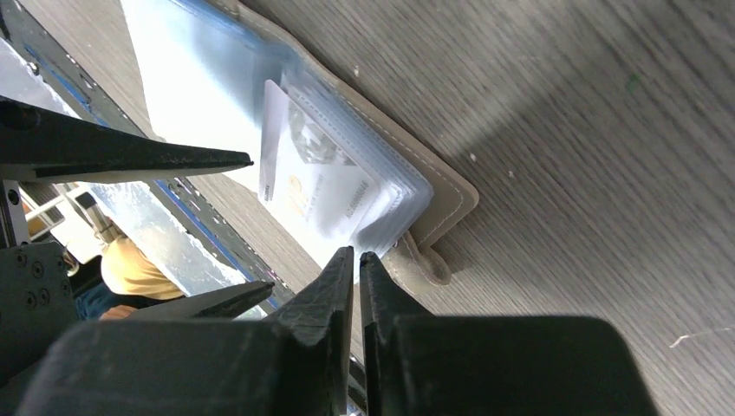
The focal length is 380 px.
Question: In terms of distance to the camera, which is greater: the spot at pixel (429, 23) or the spot at pixel (310, 61)?
Answer: That's the spot at pixel (310, 61).

Question: In terms of distance to the camera, which is greater: the spot at pixel (40, 34) or the spot at pixel (645, 295)?
Answer: That's the spot at pixel (40, 34).

Question: In terms of distance to the camera, which is greater: the spot at pixel (124, 278) or the spot at pixel (324, 385)?
Answer: That's the spot at pixel (124, 278).

Question: Can you tell how far the spot at pixel (686, 166) is from the camera? (in centimetres)
Answer: Roughly 7.7 centimetres.

Question: Measure how far the spot at pixel (40, 34) and the spot at pixel (645, 295) are from each other. (in centimetres)
Answer: Looks like 42.4 centimetres.

Question: What distance is there between the spot at pixel (686, 166) and the spot at pixel (124, 278)? (in centimetres)
Answer: ~92.4 centimetres

